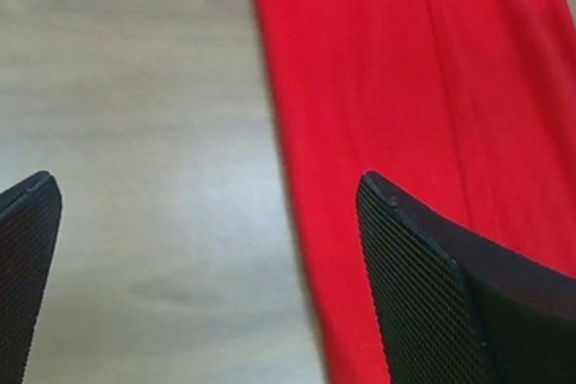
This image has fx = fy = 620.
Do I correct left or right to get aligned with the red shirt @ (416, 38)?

The answer is right.

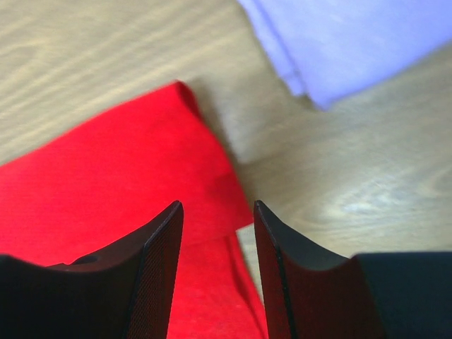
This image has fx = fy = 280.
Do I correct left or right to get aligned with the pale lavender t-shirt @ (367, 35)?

The answer is right.

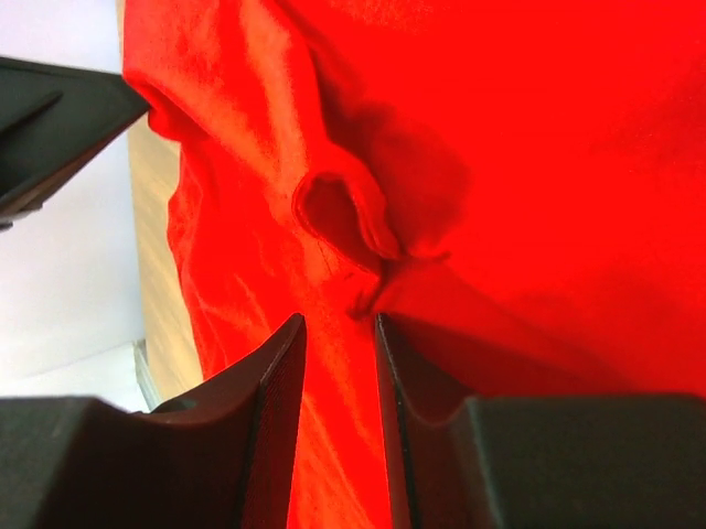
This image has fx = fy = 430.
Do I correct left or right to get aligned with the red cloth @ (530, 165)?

The answer is right.

